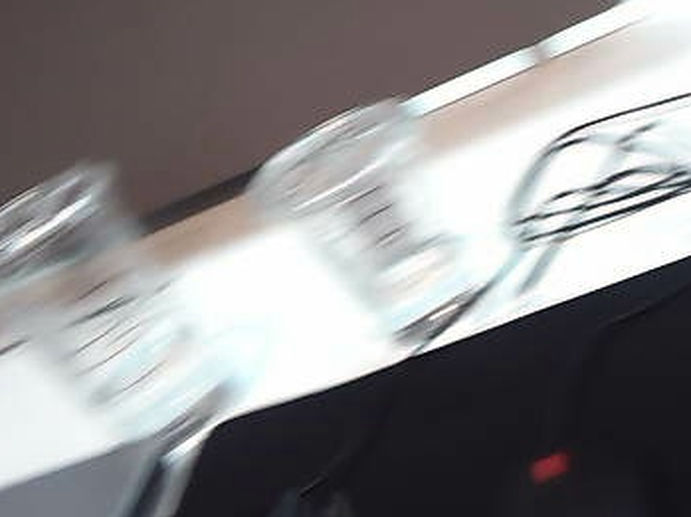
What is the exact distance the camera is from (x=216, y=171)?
802 millimetres

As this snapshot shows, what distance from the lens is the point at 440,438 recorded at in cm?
38.7

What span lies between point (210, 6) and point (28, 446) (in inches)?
13.69

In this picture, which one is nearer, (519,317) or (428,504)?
(428,504)

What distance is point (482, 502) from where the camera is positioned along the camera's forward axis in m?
0.345

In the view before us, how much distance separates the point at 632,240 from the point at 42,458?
0.379 metres

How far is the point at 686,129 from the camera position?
50.8 centimetres

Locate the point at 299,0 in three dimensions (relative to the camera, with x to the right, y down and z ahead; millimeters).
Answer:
(-36, -202, 695)

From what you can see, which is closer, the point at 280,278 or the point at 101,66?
the point at 280,278

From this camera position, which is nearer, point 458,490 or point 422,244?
point 458,490

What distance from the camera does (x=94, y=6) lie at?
0.722 meters

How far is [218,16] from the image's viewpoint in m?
0.713

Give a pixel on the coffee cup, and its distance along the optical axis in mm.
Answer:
(86, 308), 458 mm

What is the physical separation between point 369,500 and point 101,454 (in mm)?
186

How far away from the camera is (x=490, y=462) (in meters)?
0.360

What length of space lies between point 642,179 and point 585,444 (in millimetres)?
198

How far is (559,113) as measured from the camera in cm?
61.8

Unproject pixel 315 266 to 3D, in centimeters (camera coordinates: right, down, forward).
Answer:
(-2.0, 0.5, 61.4)
